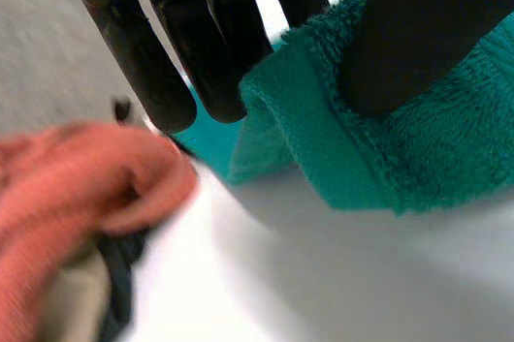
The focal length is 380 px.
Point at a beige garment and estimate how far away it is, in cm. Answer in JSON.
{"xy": [76, 301], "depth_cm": 22.4}
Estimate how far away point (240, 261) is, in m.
0.207
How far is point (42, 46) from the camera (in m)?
0.516
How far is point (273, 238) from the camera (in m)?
0.202
